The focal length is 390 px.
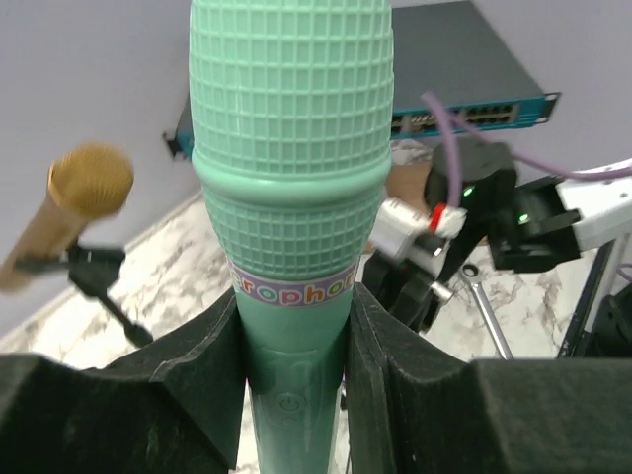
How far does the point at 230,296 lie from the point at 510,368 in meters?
0.099

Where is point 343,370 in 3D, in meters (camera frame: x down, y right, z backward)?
(0.042, 0.008, -0.125)

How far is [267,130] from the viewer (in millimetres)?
68

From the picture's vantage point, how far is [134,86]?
598 mm

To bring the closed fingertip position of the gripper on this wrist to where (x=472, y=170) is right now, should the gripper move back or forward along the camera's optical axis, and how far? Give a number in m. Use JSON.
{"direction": "forward", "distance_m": 0.168}

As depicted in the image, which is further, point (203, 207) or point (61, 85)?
point (203, 207)

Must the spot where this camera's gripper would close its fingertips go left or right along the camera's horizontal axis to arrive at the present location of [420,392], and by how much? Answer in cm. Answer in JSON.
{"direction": "right", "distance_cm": 1.8}

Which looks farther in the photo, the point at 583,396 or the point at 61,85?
the point at 61,85

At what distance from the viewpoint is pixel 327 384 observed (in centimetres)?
11.8

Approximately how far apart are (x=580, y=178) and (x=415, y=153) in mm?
558

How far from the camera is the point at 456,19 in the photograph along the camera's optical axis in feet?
1.928

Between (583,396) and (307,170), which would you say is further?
(307,170)

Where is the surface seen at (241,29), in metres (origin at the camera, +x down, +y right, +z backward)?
(-0.034, -0.013, -0.062)

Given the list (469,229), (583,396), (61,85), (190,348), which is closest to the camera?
(583,396)

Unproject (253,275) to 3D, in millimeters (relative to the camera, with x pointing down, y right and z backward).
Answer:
(8, -15, -90)

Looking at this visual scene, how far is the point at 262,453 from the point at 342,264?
9.3 cm

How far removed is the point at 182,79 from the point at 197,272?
0.336 m

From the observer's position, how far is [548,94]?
1.495 feet

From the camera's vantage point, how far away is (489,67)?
0.497 metres

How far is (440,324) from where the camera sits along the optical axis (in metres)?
0.633

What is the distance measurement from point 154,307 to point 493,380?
0.695 metres

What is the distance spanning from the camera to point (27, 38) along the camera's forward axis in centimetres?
46.0

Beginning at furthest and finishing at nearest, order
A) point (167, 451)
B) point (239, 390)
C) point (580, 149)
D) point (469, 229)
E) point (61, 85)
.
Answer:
point (580, 149) → point (61, 85) → point (469, 229) → point (239, 390) → point (167, 451)

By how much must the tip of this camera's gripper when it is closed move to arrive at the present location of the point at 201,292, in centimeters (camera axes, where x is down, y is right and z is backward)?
(7.0, -19.7, -52.3)

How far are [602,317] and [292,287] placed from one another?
71.7cm

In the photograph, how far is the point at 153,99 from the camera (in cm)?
63.7

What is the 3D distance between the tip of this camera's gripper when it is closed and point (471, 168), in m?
0.230
